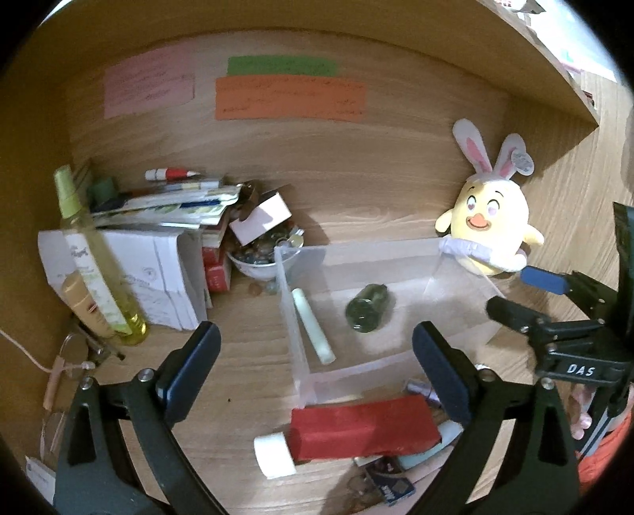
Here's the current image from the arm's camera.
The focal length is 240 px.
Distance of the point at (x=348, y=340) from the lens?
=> I'd estimate 27.4 cm.
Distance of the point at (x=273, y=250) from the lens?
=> I'd estimate 30.2 cm.
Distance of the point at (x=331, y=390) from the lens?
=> I'd estimate 18.5 cm.
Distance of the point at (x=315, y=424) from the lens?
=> I'd estimate 17.5 cm.
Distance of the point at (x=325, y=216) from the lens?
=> I'd estimate 39.6 cm.
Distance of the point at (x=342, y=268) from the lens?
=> I'd estimate 31.5 cm.
